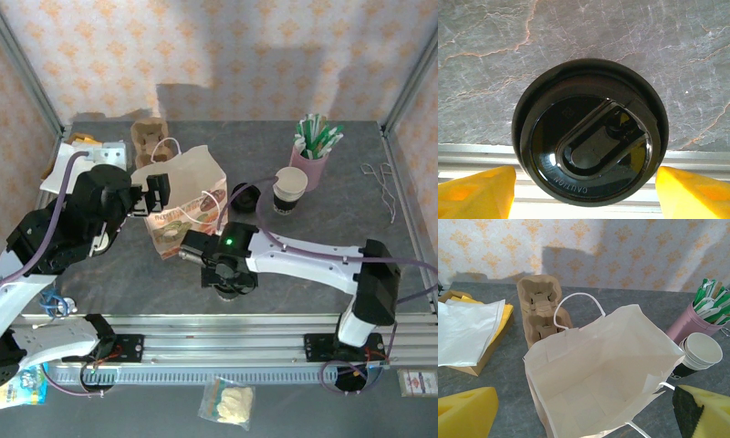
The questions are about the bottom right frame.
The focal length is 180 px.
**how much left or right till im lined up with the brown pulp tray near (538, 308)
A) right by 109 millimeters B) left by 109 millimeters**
B

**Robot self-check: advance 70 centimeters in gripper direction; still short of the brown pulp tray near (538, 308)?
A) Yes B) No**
B

